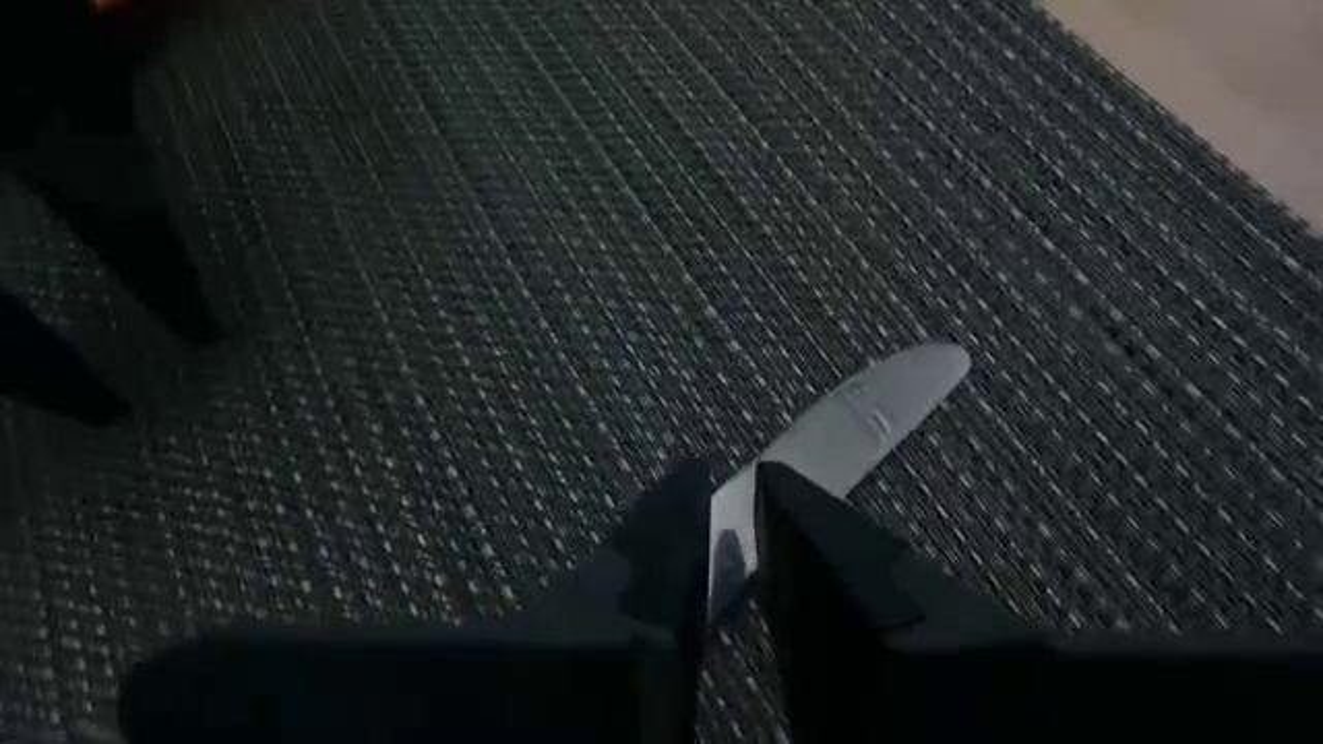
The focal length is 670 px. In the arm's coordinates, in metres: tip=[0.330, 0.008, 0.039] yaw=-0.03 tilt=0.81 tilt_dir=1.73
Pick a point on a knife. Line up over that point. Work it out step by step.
Knife: at (858, 420)
Where the gripper would land: (750, 537)
Offset right in the picture ≈ 0.025 m
Offset up in the picture ≈ 0.025 m
Picture right, in the arm's axes = (cos(yaw), sin(yaw)) = (cos(-0.03), sin(-0.03)) = (1.000, -0.030)
Picture up, in the arm's axes = (-sin(yaw), cos(yaw)) = (0.030, 1.000)
Move = offset right × picture right + offset up × picture up = 0.025 × (1.000, -0.030) + 0.025 × (0.030, 1.000) = (0.026, 0.024) m
Goal = tip + move = (0.330, 0.008) + (0.026, 0.024) = (0.356, 0.032) m
Length of the move = √(0.026² + 0.024²) = 0.035 m
Already lined up (within 0.02 m)? 0.035 ≥ 0.02, so no
